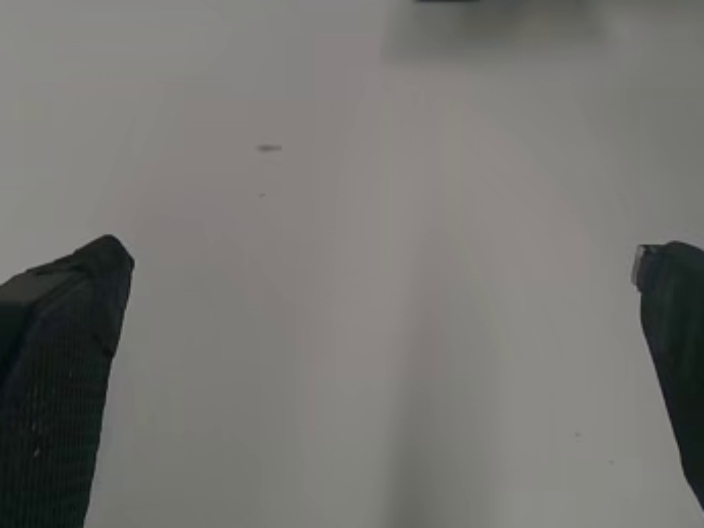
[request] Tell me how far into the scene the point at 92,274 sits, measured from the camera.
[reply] 3.6 inches.
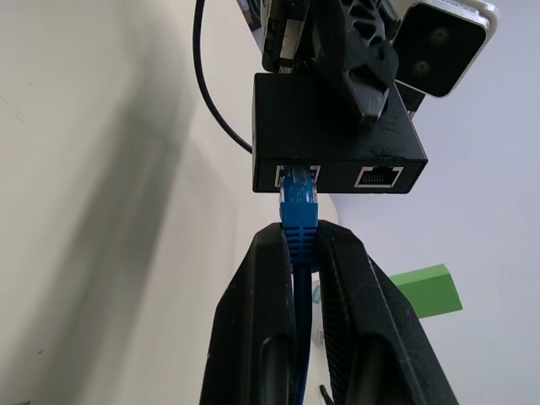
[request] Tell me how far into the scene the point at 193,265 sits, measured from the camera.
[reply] 9.1 inches.
